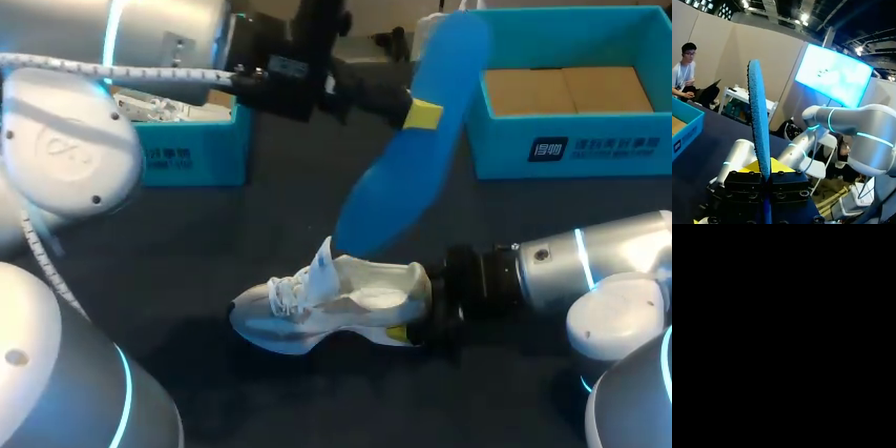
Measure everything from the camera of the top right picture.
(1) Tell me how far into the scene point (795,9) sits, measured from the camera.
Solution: 167.5 in
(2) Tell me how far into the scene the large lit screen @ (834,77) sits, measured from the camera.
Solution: 63.7 in
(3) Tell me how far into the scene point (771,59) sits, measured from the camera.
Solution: 84.1 in
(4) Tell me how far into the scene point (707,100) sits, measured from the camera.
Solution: 55.8 in
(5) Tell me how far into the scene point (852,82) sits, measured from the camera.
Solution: 58.1 in
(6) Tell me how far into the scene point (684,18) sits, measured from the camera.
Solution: 46.1 in
